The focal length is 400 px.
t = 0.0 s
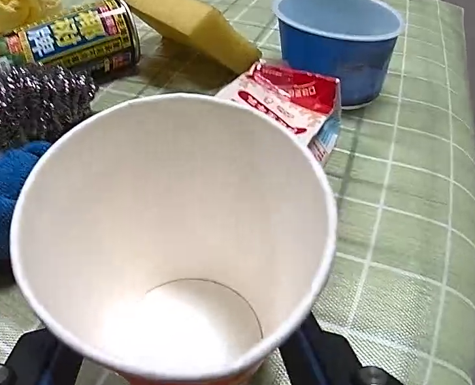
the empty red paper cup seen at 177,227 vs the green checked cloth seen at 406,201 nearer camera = The empty red paper cup
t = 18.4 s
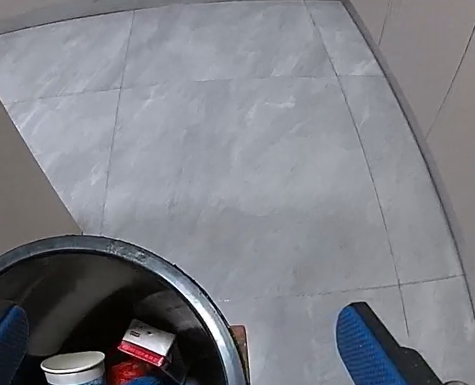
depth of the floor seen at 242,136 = 1.217 m
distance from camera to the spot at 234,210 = 1.073 m
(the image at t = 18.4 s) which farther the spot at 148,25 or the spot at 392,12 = The spot at 148,25
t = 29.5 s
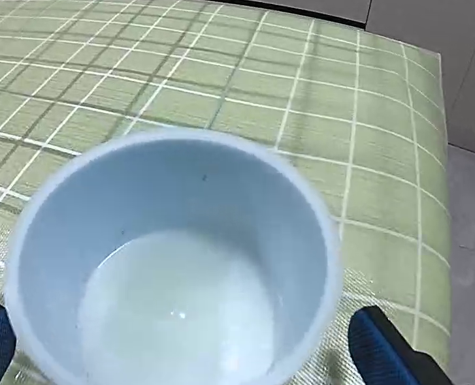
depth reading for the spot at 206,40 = 0.261 m
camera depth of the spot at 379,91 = 0.230 m
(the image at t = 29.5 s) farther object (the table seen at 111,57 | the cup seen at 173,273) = The table
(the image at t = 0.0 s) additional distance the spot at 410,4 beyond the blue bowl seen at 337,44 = 0.165 m
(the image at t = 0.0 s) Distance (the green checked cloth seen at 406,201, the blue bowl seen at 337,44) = 0.091 m
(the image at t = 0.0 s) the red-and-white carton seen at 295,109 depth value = 0.191 m
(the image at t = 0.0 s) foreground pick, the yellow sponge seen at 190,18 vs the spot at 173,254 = The spot at 173,254
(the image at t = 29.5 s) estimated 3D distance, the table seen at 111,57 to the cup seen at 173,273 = 0.171 m
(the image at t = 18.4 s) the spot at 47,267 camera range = 0.283 m
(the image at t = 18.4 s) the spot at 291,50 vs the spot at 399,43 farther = The spot at 291,50
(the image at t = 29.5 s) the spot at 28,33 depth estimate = 0.267 m
